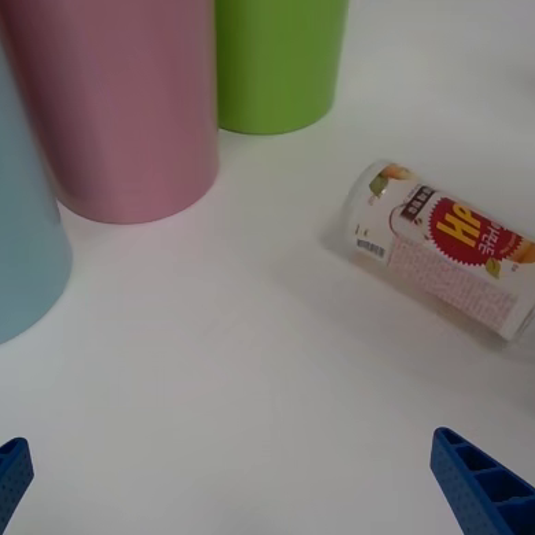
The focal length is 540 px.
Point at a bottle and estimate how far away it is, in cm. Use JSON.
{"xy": [519, 288], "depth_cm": 30.4}
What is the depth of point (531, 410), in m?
0.33
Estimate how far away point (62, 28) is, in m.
0.28
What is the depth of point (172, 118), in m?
0.35
